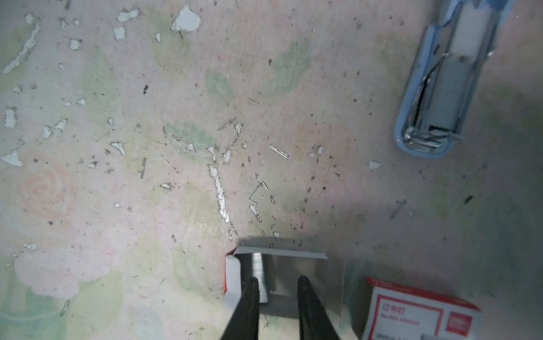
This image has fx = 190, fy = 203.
Which way should the pale blue stapler be pushed to move it toward the middle of the photo, left or right?
left
Is 'go right' good advice for getting the gripper to the pale blue stapler, judging by the camera view?
yes
